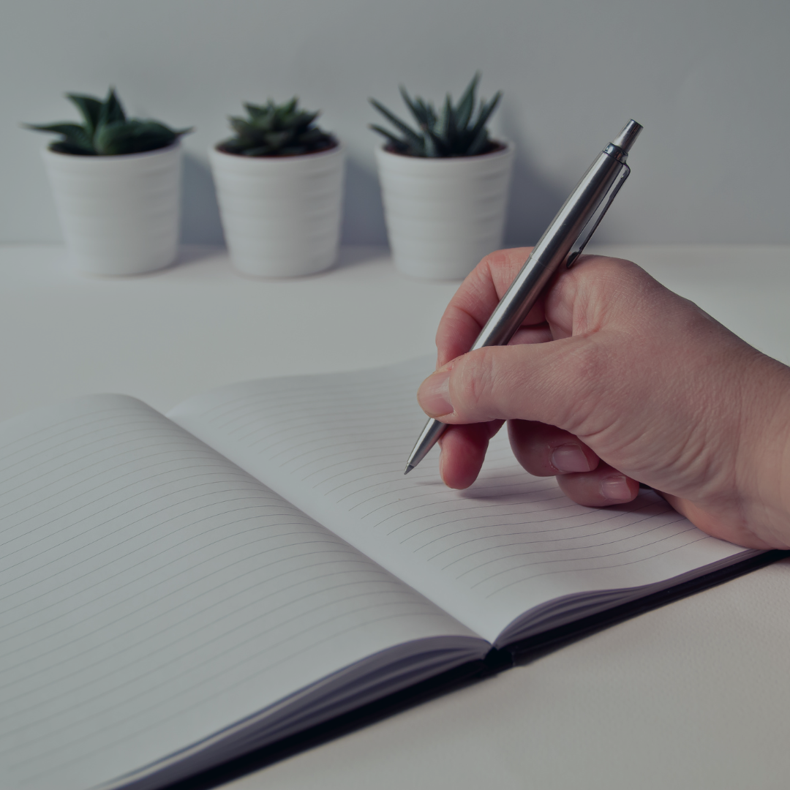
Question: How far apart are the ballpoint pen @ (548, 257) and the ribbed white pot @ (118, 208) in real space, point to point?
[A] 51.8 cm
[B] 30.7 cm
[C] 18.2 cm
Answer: B

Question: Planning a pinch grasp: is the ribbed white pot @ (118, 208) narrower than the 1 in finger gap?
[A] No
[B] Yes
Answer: A

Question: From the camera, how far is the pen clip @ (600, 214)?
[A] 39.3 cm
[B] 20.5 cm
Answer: A

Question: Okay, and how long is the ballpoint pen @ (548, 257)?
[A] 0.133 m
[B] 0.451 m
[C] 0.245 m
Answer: A

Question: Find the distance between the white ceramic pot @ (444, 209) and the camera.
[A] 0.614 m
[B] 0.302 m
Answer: A

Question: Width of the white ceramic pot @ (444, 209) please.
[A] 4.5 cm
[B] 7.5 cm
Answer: B

